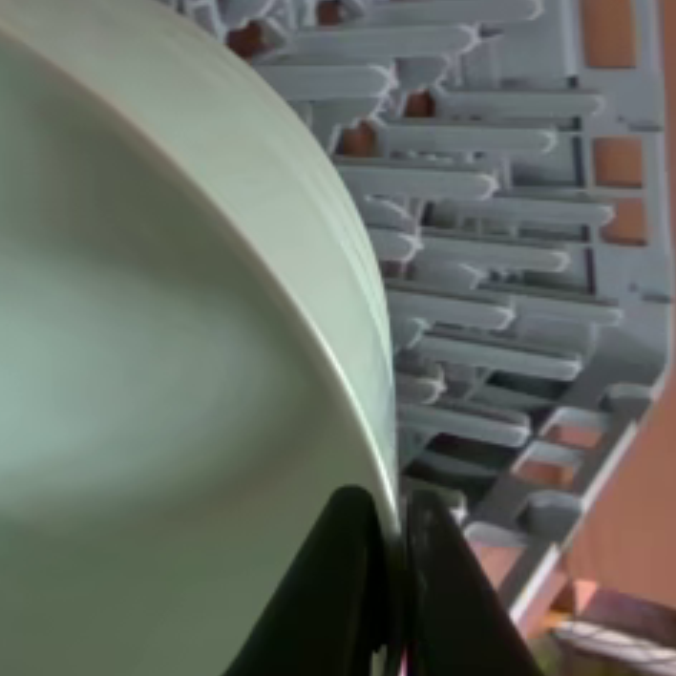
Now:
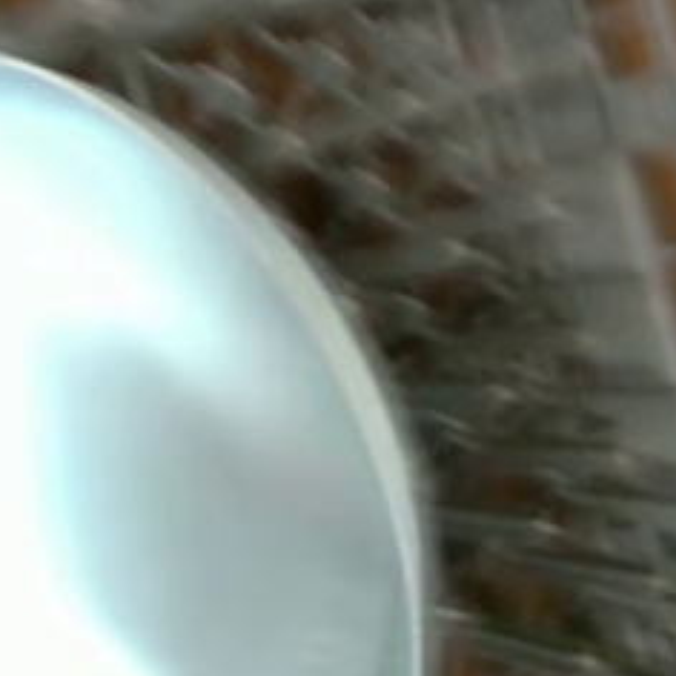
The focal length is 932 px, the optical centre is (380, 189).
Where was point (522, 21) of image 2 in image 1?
out of view
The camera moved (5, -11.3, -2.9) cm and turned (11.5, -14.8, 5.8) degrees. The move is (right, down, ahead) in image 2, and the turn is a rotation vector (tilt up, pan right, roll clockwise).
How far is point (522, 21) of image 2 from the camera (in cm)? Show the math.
In image 1: out of view, so can't triangulate
Depth ≈ 43.4 cm
